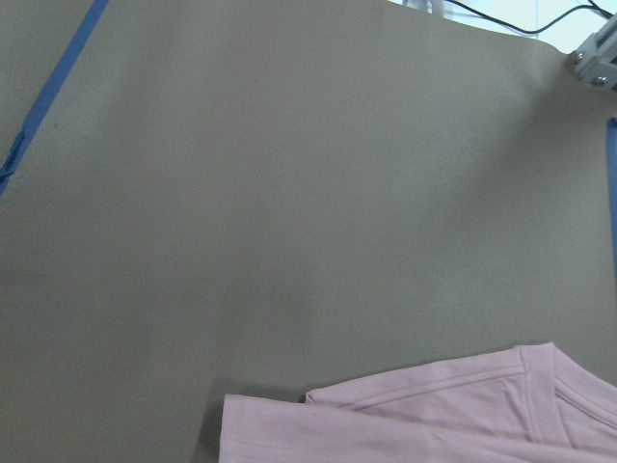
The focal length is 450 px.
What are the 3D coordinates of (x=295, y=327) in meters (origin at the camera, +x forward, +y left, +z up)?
(0.255, 0.008, -0.053)

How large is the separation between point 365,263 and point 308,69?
151 mm

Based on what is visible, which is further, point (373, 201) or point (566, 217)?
point (566, 217)

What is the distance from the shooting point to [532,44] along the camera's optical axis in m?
0.378

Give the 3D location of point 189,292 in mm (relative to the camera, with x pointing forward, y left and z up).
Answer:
(252, 67, -33)

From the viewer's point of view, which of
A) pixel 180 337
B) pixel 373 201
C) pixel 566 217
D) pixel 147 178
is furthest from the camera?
pixel 566 217

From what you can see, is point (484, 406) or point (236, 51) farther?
point (236, 51)

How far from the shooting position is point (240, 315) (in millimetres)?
253

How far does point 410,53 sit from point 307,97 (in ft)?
0.322

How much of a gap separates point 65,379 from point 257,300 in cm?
10.5

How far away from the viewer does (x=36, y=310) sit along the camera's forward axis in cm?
23.5

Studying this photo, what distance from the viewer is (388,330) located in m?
0.264

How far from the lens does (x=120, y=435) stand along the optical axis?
8.67 inches

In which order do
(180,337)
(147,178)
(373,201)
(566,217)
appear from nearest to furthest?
(180,337) → (147,178) → (373,201) → (566,217)

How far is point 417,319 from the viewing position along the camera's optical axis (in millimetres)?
270

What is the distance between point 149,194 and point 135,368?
10.1 centimetres

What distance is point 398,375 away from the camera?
0.834 ft

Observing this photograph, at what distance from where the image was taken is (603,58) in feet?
1.120

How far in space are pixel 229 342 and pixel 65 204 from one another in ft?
0.410

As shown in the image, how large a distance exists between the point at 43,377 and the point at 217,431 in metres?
0.091

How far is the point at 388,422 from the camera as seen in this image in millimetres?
243

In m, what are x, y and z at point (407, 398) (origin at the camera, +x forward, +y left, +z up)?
(0.250, -0.055, -0.092)
